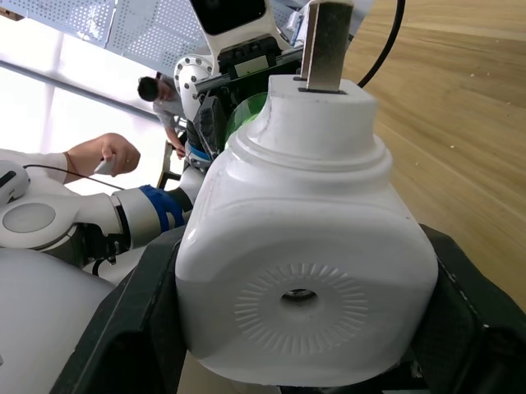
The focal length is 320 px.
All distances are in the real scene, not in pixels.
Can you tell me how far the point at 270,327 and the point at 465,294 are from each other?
0.137ft

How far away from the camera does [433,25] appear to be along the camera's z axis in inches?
17.66

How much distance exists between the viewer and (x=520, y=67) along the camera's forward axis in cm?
32.0

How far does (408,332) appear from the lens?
0.244ft

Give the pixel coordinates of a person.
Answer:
[160,102]

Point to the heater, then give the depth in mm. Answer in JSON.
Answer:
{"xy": [305, 270], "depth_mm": 66}

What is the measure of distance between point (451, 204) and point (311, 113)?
0.360 meters

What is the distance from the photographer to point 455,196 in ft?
1.164

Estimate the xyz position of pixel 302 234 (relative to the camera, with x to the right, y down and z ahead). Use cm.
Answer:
(0.8, 0.7, 6.1)

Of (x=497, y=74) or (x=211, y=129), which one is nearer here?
(x=211, y=129)

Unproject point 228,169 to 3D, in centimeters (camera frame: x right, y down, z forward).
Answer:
(-0.8, -0.7, 7.5)

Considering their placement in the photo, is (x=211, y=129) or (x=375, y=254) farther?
(x=211, y=129)

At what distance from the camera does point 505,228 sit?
29.8 cm

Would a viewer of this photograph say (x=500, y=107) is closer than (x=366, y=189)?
No

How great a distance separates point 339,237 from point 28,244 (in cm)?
30.9

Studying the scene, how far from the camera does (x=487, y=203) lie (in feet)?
1.050

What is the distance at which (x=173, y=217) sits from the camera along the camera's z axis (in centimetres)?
35.9

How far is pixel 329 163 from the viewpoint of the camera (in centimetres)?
6.3

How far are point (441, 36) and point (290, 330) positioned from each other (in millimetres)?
496
